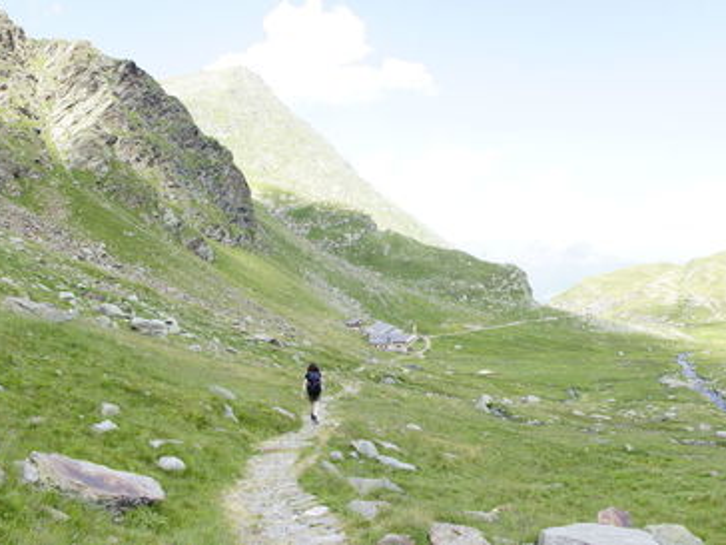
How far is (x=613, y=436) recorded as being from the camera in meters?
52.0

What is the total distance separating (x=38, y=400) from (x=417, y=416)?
2754 centimetres

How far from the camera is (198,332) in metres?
57.9

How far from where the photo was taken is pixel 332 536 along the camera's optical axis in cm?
1735

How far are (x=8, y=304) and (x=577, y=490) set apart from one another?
3386 cm

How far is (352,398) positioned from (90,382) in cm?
2396

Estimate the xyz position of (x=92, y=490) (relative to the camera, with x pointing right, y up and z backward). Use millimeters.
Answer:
(-6808, -5541, -16594)

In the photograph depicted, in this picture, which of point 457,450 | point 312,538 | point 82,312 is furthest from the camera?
point 82,312

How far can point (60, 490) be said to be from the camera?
53.2 feet

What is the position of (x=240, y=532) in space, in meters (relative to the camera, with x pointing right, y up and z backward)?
(-3.35, -7.23, -17.78)

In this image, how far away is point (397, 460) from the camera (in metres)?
30.1

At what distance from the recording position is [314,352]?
7149cm

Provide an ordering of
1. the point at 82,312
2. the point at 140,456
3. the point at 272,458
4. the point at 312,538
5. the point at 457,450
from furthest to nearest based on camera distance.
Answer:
the point at 82,312, the point at 457,450, the point at 272,458, the point at 140,456, the point at 312,538

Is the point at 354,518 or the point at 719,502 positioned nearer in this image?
the point at 354,518

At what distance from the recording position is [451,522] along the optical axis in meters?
19.0

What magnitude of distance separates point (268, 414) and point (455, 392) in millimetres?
39475

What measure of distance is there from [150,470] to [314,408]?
16081 millimetres

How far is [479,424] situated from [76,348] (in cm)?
2821

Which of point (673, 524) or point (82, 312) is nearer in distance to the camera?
point (673, 524)

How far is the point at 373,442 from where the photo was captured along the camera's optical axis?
106ft

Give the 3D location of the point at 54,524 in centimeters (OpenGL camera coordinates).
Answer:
(-658, -543, -1413)

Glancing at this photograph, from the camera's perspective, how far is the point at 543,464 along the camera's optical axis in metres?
35.6
